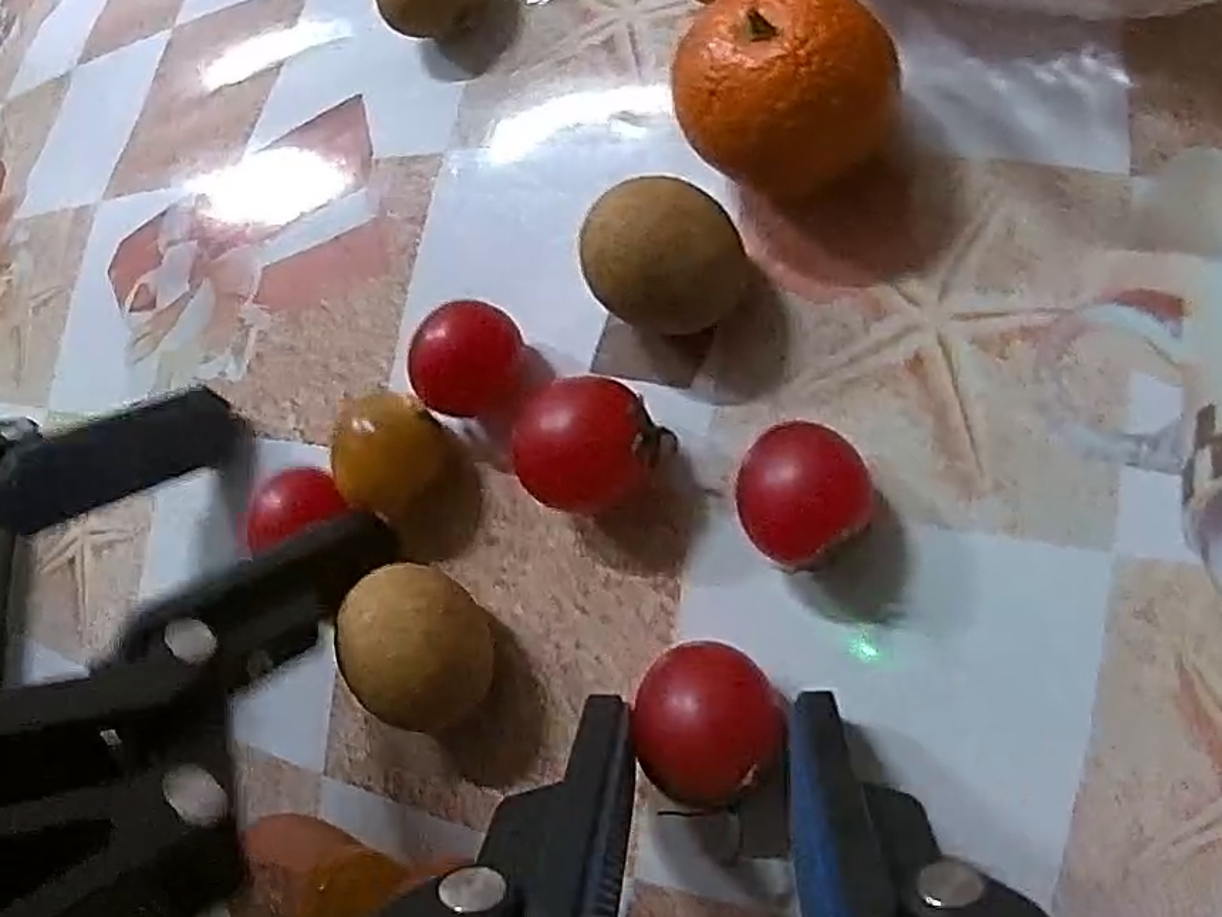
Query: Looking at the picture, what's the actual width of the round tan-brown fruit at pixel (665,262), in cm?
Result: Around 2.6 cm across.
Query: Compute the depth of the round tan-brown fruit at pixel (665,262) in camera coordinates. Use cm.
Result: Estimated at 12.6 cm.
